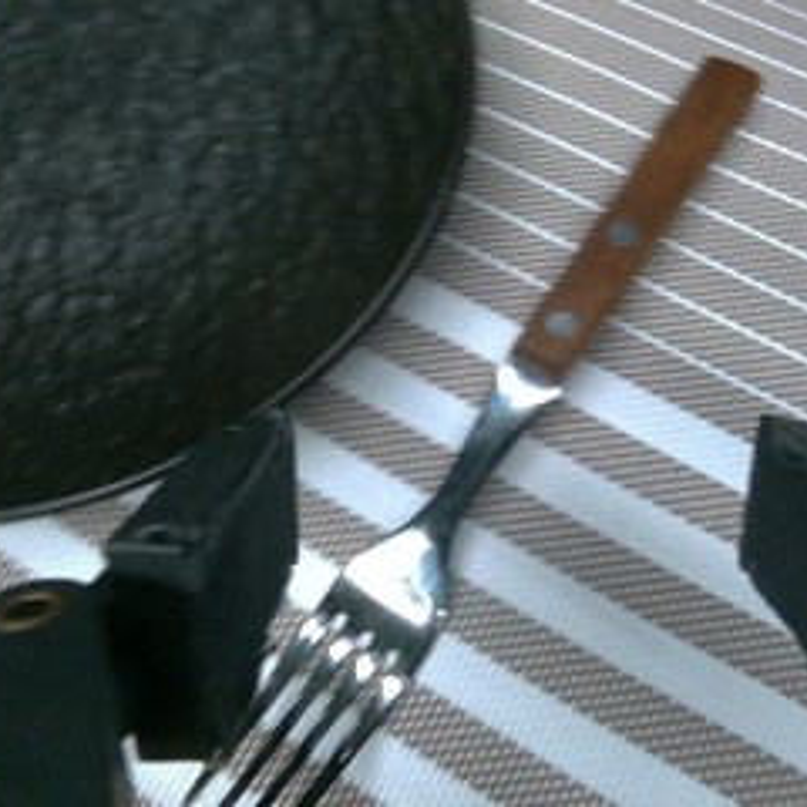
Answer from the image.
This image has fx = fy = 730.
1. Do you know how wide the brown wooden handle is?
Around 1.3 centimeters across.
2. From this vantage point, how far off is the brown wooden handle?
About 16.5 centimeters from the camera.
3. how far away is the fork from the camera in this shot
Looks like 15.2 centimeters.
